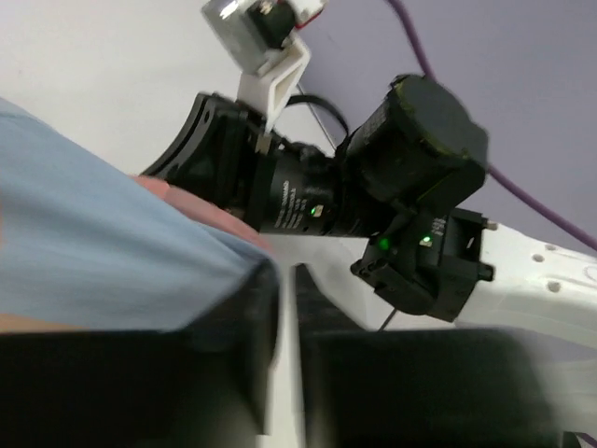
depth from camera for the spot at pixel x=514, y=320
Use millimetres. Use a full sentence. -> The range from the camera to the spot at pixel x=514, y=320 is 260 millimetres.
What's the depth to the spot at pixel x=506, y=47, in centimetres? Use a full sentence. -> In this image, the depth of the spot at pixel x=506, y=47 is roughly 50.4 centimetres.
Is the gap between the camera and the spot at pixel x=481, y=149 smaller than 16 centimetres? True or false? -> false
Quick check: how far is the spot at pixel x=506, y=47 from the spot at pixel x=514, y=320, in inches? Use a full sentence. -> A string stretched from the spot at pixel x=506, y=47 to the spot at pixel x=514, y=320 would measure 16.7 inches.
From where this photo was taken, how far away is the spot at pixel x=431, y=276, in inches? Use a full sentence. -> The spot at pixel x=431, y=276 sits 9.8 inches from the camera.
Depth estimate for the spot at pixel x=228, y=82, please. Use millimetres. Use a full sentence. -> In camera coordinates, the spot at pixel x=228, y=82 has a depth of 553 millimetres.
